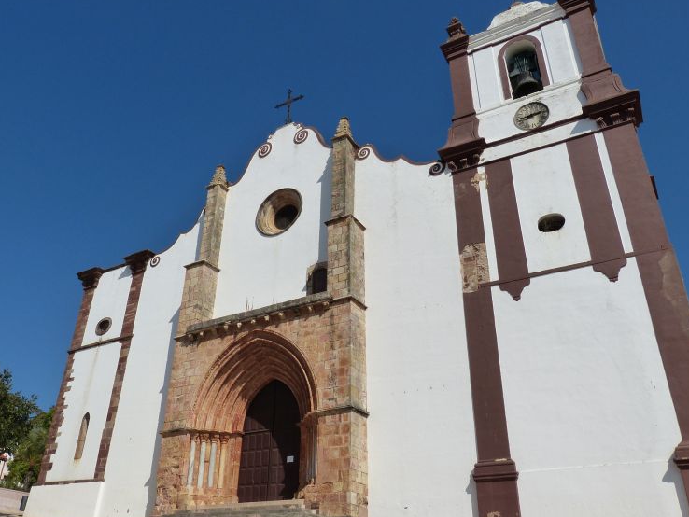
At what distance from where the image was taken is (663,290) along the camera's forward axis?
38.0ft

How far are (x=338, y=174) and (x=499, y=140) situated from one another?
4150 mm

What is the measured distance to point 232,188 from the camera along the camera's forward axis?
19149mm

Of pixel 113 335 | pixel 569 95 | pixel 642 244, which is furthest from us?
pixel 113 335

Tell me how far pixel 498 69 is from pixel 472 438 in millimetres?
9945

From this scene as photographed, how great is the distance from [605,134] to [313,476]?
9747 millimetres

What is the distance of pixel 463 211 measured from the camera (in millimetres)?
14554

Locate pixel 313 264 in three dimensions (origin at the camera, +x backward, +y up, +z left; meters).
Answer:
(-16.04, -0.16, 0.82)

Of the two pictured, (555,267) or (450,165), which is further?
(450,165)

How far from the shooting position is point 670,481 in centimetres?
1023

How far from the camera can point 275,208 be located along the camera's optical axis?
716 inches

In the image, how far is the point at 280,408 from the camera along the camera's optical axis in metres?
15.3

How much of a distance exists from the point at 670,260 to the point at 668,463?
147 inches

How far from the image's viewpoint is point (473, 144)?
1514 cm

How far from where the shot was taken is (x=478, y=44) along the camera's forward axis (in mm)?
17623

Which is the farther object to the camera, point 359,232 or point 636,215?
point 359,232

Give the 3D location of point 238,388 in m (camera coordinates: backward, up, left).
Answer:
(-15.47, -3.28, 2.67)

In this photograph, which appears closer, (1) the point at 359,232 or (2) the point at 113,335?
(1) the point at 359,232

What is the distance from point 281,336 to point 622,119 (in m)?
9.10

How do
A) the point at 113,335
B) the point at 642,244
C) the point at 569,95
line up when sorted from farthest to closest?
1. the point at 113,335
2. the point at 569,95
3. the point at 642,244

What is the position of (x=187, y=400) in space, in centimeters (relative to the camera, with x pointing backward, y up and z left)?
(-1521, -354, 391)

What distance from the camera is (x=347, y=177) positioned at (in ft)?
53.1

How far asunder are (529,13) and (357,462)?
1275 centimetres
